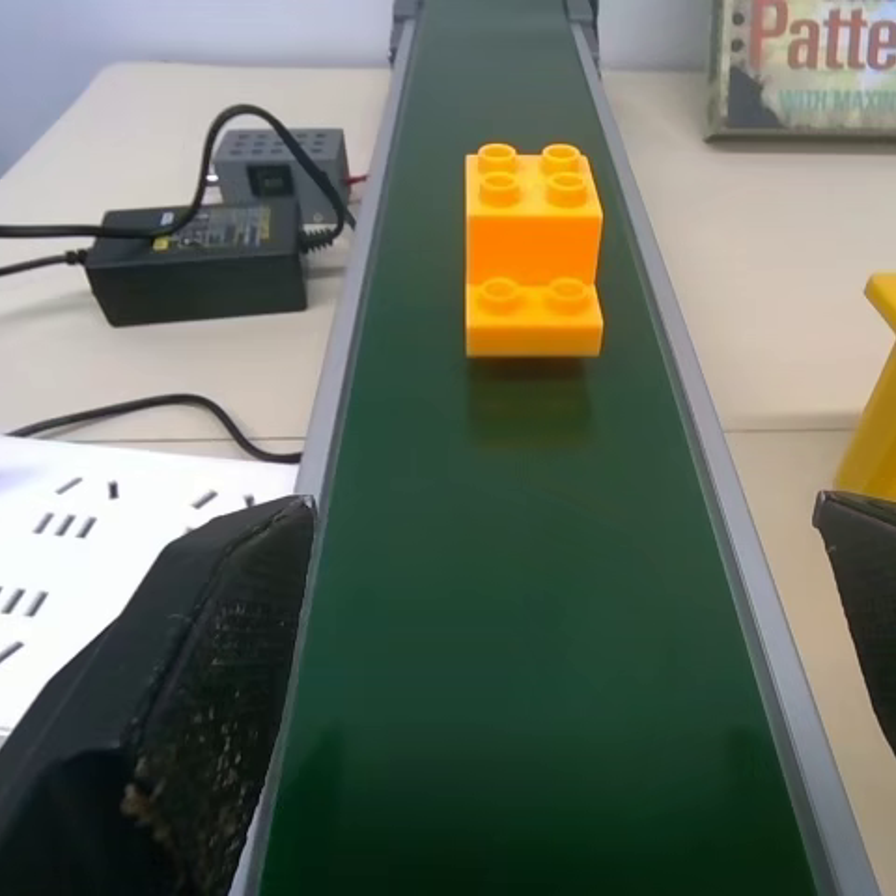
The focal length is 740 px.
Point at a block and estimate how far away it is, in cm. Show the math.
Position in the image: (514, 318)
Opposite edges: (467, 317), (600, 315)
Apparent size = sqrt((600 - 467)^2 + (317 - 315)^2) = 133 px
Real size: about 3.2 cm
Distance from the camera = focal length * real size / apparent size = 740 * 3.2 / 133 = 17.8 cm
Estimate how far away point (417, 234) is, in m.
0.238
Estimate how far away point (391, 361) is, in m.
0.191
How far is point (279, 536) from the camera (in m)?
0.088
